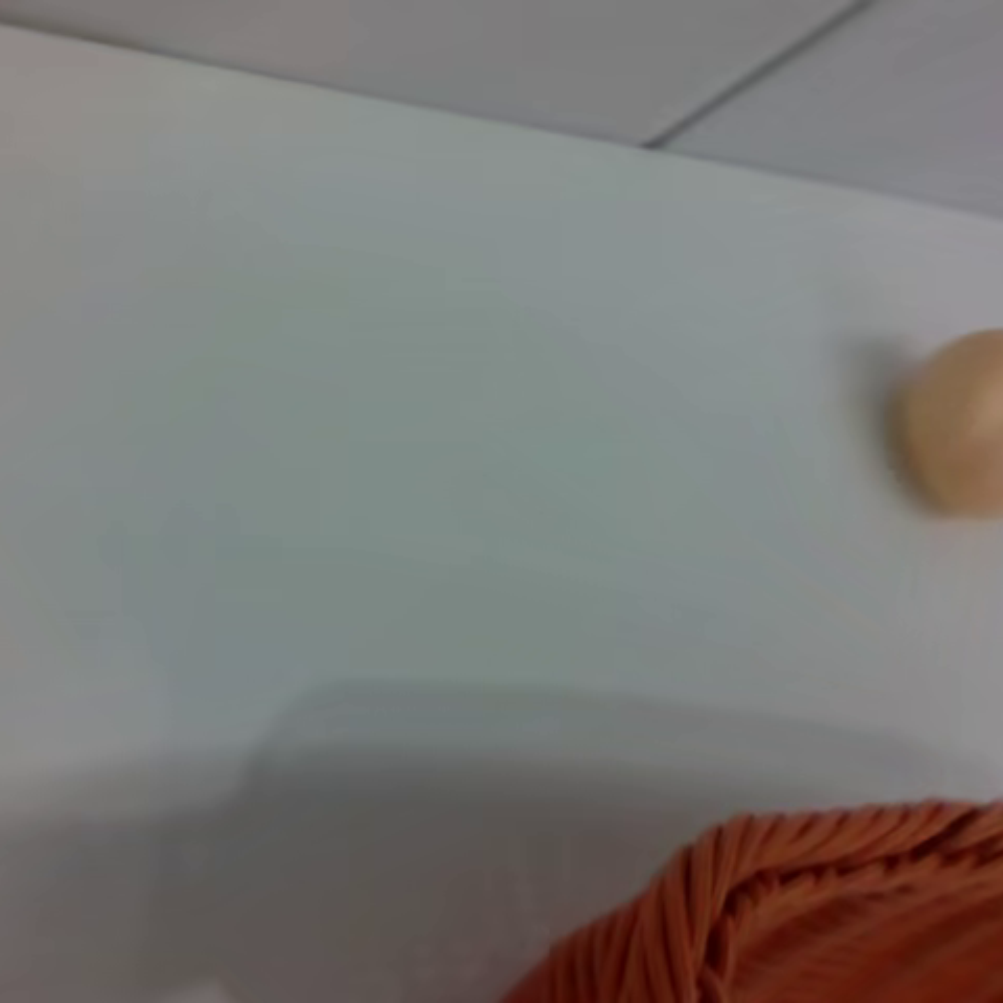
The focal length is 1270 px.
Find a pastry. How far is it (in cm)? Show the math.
Location: (964, 423)
Edge pixels: (958, 341), (958, 512)
Size in pixels = 512 - 341 = 171 px
Physical size ≈ 5.6 cm
Distance = focal length · physical size / size in pixels = 1270 · 5.6 / 171 = 41.6 cm
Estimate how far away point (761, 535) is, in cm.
36.8
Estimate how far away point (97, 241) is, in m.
0.278
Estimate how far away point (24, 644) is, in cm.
24.1
